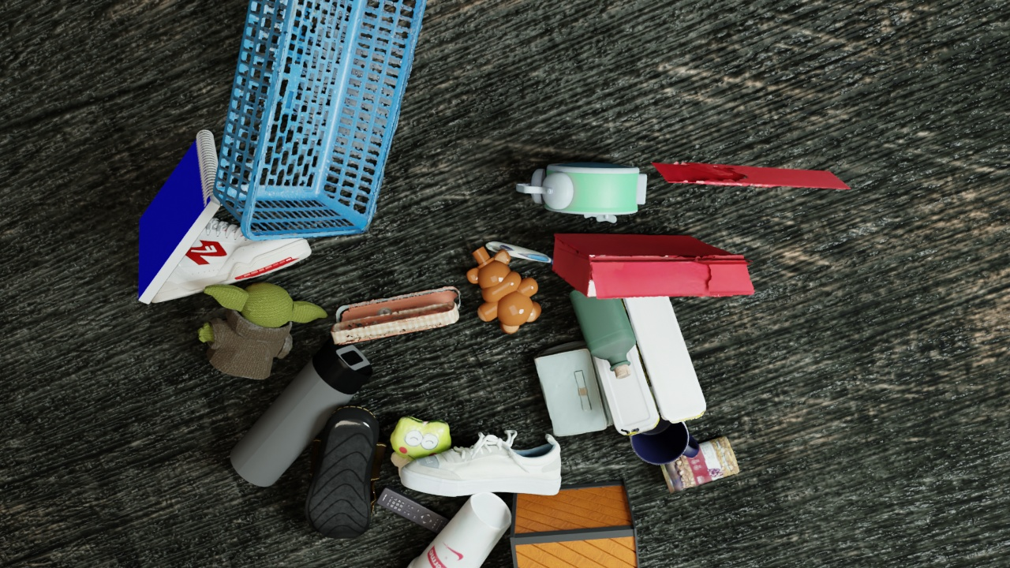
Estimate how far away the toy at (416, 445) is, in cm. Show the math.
Edges: (390, 443), (451, 443)
Actual size across the line of sight ≈ 9.2 cm
Size in pixels = 451 - 390 = 61 px
Focal length ≈ 720 px
Depth = focal length · actual size / size in pixels = 720 · 9.2 / 61 = 108.6 cm
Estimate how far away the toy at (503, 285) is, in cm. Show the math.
Edges: (503, 249), (503, 332)
Actual size across the line of sight ≈ 11.8 cm
Size in pixels = 332 - 249 = 83 px
Depth = focal length · actual size / size in pixels = 720 · 11.8 / 83 = 102.4 cm
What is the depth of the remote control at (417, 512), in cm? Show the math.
Edges: (380, 494), (444, 527)
Actual size across the line of sight ≈ 11.3 cm
Size in pixels = √((444 - 380)² + (527 - 494)²) = 72 px
Depth = focal length · actual size / size in pixels = 720 · 11.3 / 72 = 113.0 cm
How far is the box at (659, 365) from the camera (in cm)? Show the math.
Edges: (629, 297), (672, 422)
Actual size across the line of sight ≈ 18.1 cm
Size in pixels = √((672 - 629)² + (422 - 297)²) = 132 px
Depth = focal length · actual size / size in pixels = 720 · 18.1 / 132 = 98.7 cm
